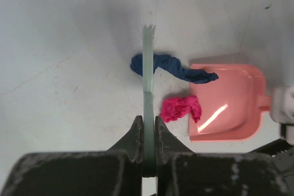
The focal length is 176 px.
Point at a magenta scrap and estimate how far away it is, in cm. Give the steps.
Position in the image: (179, 108)
Edge pixels: (161, 108), (201, 108)
Size in pixels = 201 − 161 = 40 px
Real size ≈ 7.1 cm
Distance from the camera = focal length × real size ÷ size in pixels = 176 × 7.1 ÷ 40 = 31.2 cm
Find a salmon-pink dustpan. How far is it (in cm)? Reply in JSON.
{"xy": [228, 101], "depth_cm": 33.2}
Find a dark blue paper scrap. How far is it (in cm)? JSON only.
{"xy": [175, 67], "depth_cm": 30.2}
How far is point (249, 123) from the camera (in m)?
0.336
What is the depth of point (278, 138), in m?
0.362
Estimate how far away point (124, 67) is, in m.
0.303
